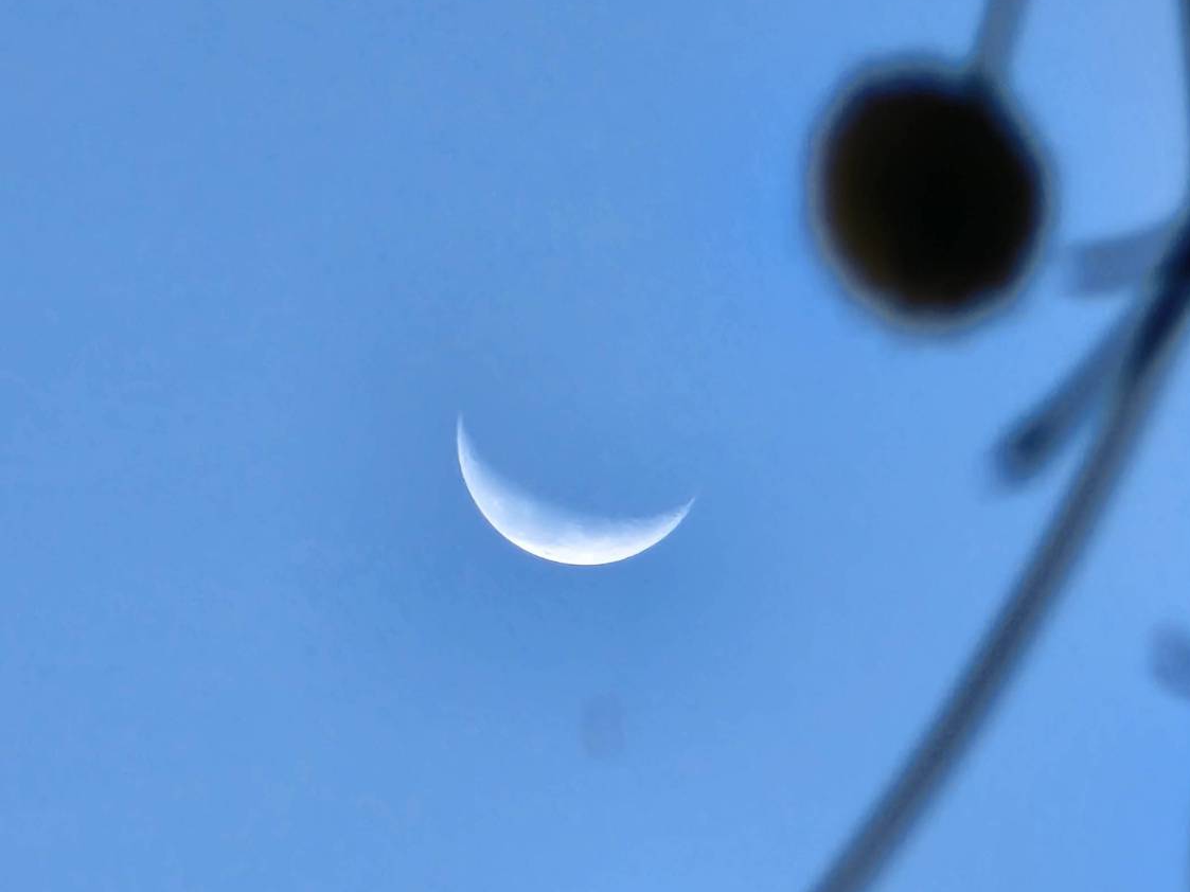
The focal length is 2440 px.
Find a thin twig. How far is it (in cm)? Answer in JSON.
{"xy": [972, 679], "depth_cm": 9.5}
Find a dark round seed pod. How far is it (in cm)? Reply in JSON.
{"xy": [926, 193], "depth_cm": 11.4}
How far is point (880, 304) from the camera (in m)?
0.110
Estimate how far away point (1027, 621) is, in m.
0.094
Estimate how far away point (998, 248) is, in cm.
11.3
